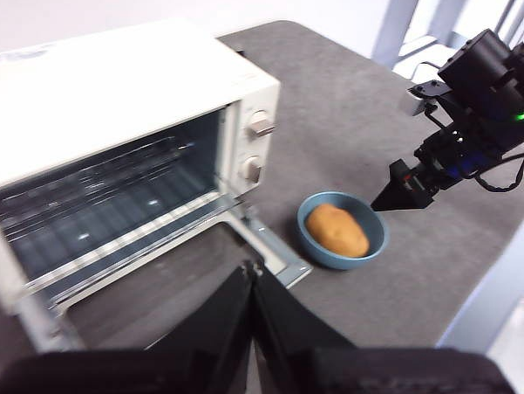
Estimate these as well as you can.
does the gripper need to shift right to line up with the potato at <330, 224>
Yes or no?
Yes
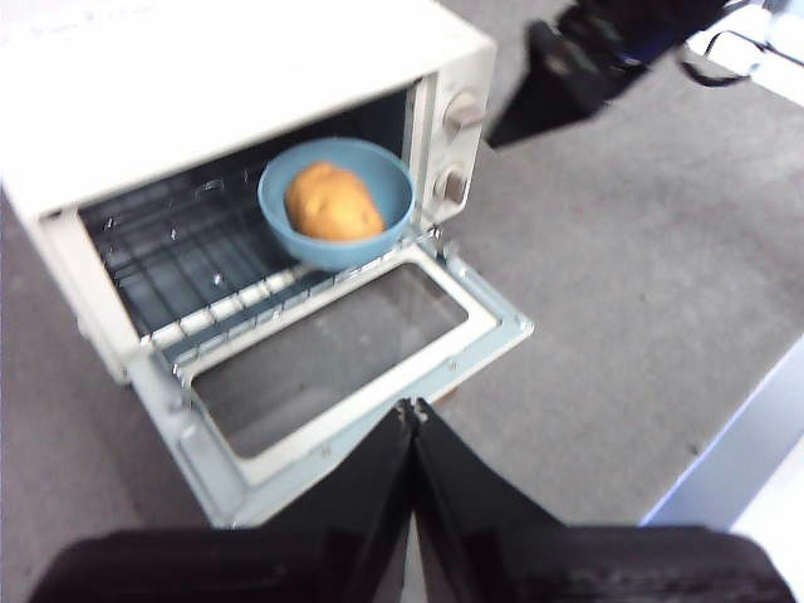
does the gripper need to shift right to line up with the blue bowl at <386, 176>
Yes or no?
No
